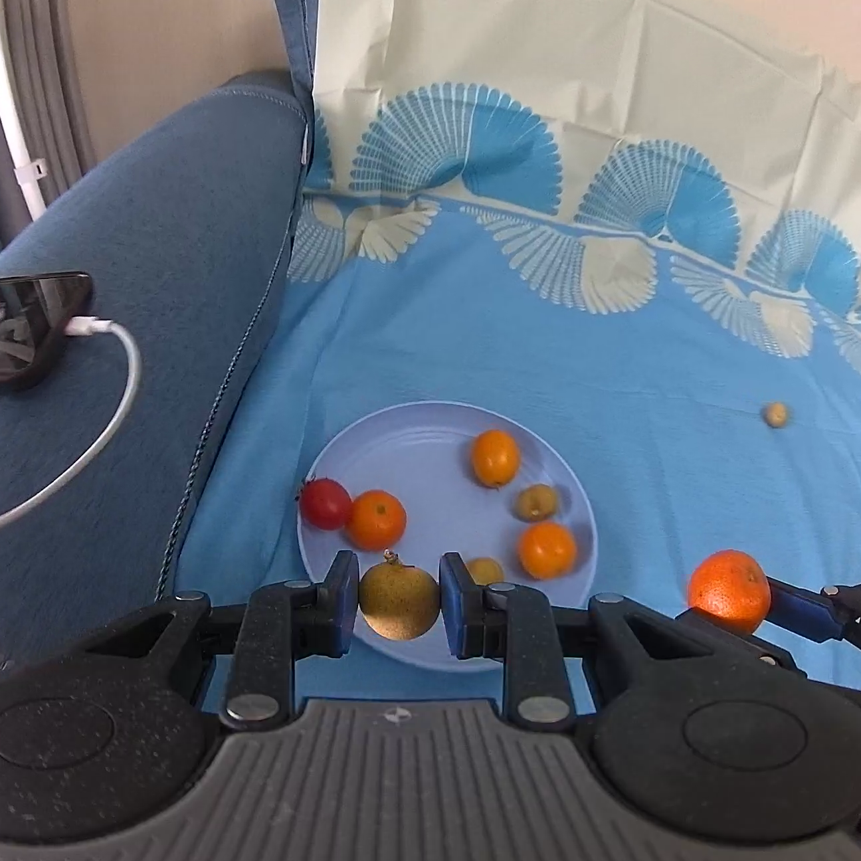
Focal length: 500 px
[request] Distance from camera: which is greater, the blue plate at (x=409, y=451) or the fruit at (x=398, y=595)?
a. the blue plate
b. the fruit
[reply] a
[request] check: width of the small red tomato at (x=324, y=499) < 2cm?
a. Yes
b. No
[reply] b
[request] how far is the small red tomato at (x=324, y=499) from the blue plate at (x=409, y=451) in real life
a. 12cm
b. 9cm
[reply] b
